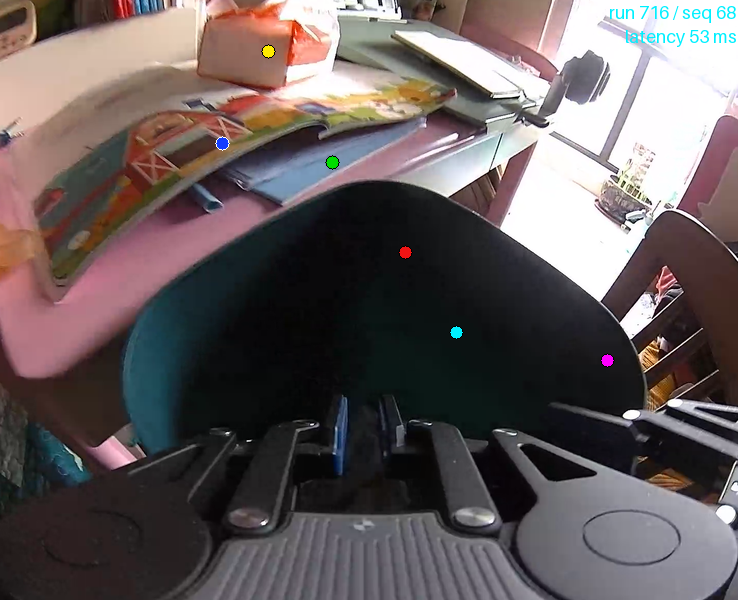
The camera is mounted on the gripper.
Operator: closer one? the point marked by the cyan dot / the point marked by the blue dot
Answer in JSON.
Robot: {"value": "point marked by the blue dot"}
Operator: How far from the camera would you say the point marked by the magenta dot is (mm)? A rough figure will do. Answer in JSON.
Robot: {"value_mm": 208}
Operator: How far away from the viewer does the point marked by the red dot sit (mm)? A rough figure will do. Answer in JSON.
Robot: {"value_mm": 277}
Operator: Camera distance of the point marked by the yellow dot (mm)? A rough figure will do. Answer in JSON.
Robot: {"value_mm": 262}
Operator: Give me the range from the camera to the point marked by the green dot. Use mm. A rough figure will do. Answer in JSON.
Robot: {"value_mm": 251}
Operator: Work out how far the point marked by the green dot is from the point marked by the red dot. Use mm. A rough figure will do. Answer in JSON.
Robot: {"value_mm": 83}
